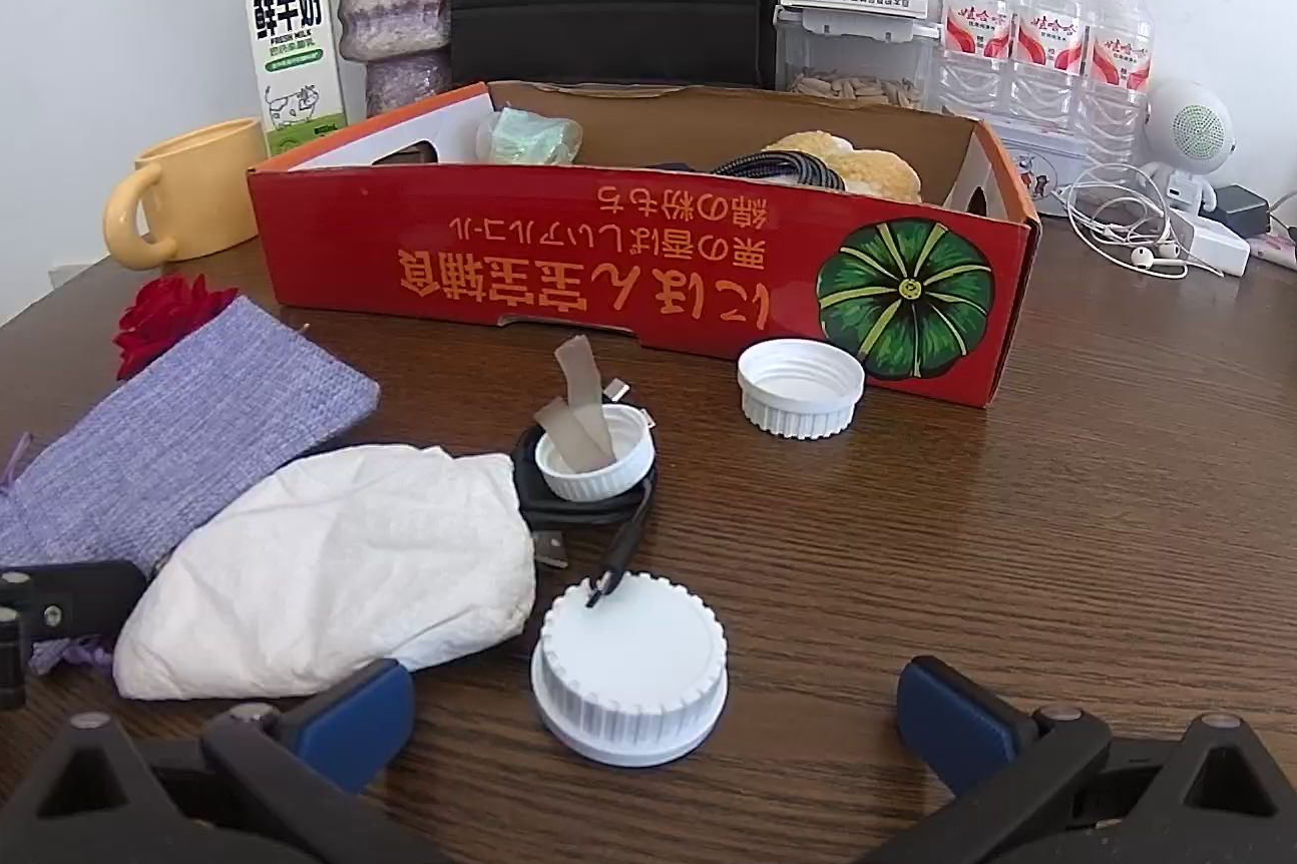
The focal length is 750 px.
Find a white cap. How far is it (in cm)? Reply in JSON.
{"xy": [631, 685], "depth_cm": 13.9}
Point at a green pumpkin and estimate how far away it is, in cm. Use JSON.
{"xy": [904, 295], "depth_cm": 23.3}
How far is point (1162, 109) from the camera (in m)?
0.445
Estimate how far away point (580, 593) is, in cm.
15.5
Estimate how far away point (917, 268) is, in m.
0.225
